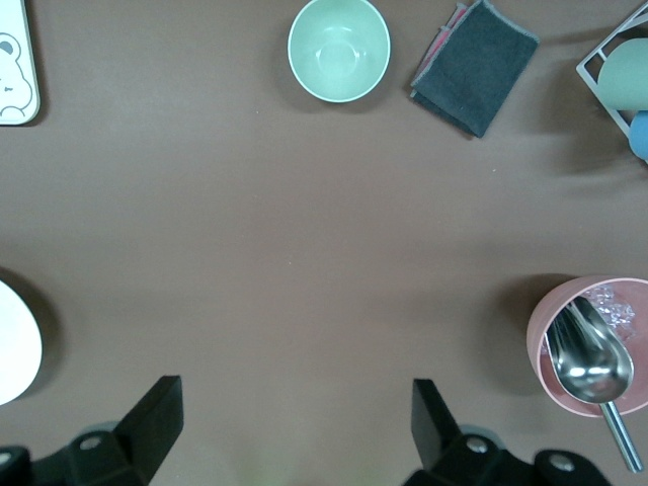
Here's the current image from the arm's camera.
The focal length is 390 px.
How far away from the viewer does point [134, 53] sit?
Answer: I'd estimate 19.9 inches.
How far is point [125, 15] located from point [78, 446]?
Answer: The distance is about 22.0 inches.
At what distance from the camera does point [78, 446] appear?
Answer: Approximately 4.0 inches.
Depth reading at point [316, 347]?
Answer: Around 23.5 inches.
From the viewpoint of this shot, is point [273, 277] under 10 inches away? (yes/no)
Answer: No
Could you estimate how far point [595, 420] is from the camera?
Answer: Roughly 24.7 inches from the viewpoint.
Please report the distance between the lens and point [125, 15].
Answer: Roughly 19.5 inches from the viewpoint.
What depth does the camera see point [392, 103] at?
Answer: Looks like 20.5 inches.
